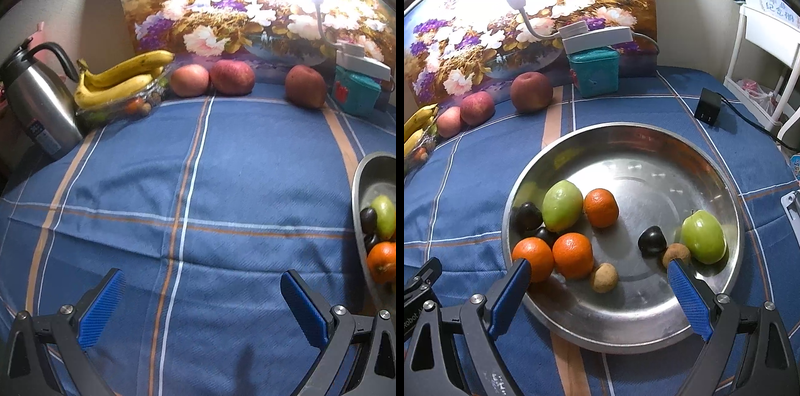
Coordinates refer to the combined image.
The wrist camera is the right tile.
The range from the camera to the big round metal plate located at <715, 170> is 17.6 cm.
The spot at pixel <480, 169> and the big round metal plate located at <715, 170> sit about 31.3 cm from each other.
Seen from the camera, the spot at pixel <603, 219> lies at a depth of 16.4 cm.
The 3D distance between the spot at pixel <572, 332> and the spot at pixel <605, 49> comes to 37.7 cm.
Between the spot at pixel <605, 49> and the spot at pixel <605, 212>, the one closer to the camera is the spot at pixel <605, 212>.
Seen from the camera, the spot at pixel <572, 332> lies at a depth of 11.2 cm.
